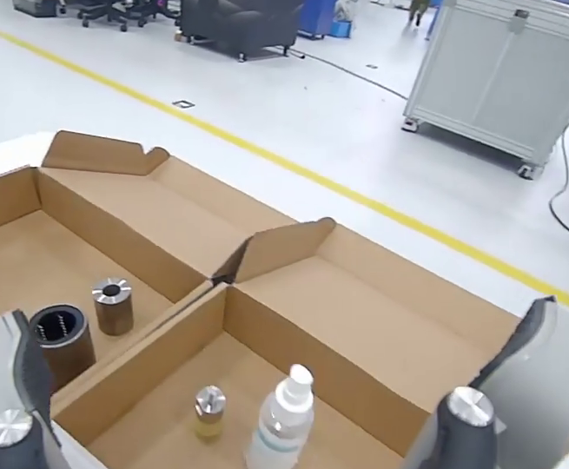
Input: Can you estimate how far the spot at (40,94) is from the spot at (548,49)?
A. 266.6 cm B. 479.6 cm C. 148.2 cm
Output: A. 266.6 cm
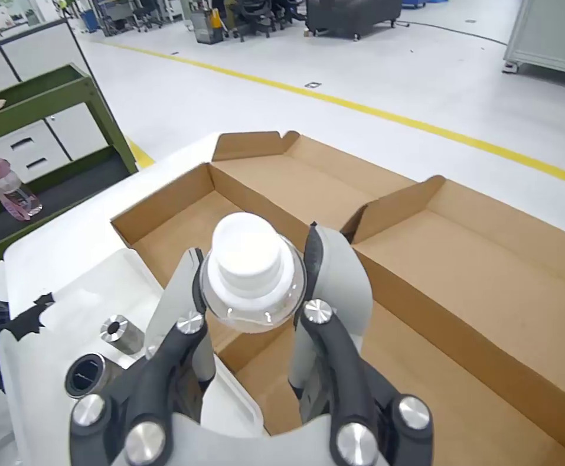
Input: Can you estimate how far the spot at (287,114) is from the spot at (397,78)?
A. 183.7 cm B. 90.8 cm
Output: B. 90.8 cm
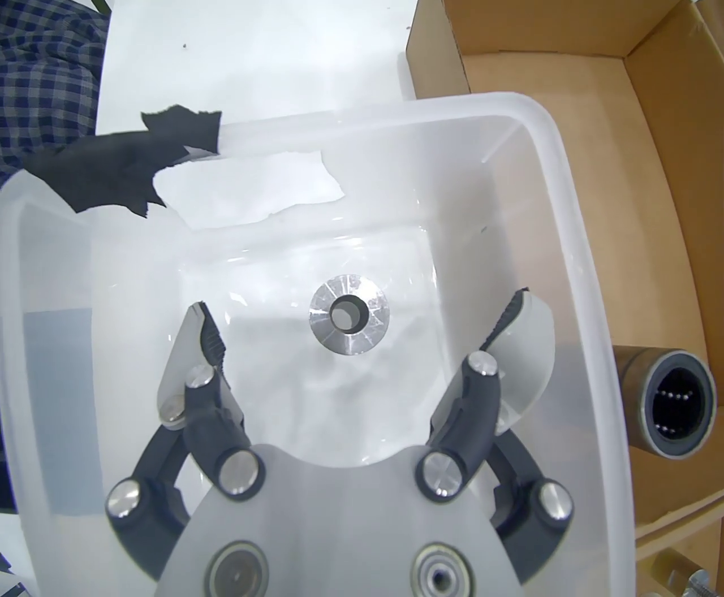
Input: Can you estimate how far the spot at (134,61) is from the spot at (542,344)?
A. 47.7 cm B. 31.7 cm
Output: B. 31.7 cm
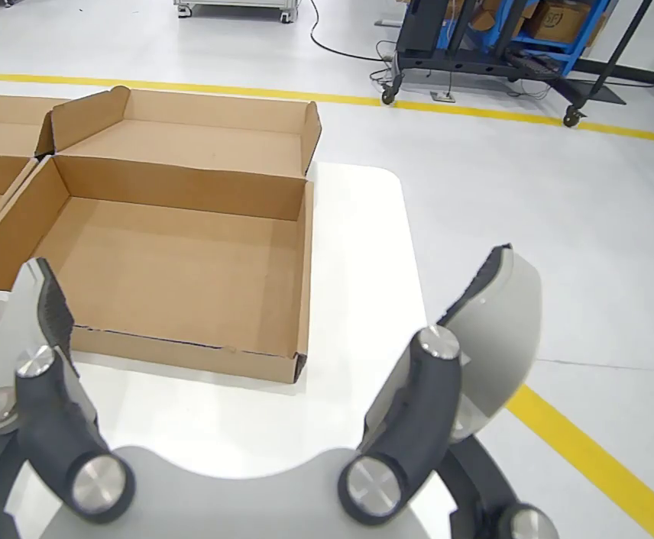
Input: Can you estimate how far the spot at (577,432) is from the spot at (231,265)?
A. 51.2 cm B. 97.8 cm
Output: B. 97.8 cm
